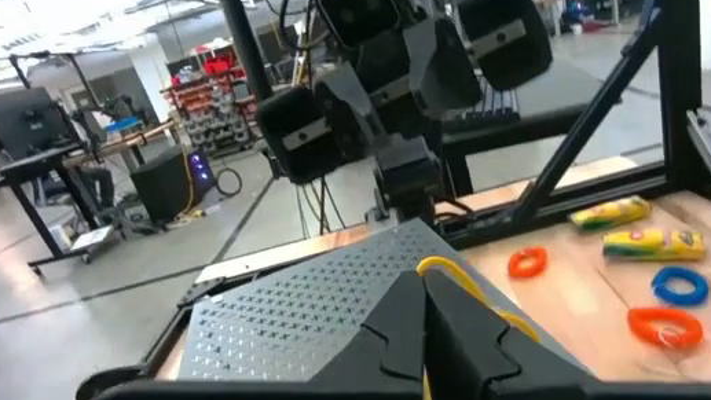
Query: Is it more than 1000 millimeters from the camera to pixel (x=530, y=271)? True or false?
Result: False
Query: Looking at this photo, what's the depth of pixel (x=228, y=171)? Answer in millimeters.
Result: 5244 millimeters.
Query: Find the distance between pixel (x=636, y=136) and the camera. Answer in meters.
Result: It's about 2.901 meters away.
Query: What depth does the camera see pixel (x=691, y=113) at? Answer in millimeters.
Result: 529 millimeters or so.
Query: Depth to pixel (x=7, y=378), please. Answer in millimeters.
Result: Roughly 2570 millimeters from the viewpoint.
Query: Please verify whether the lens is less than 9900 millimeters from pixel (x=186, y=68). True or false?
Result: True
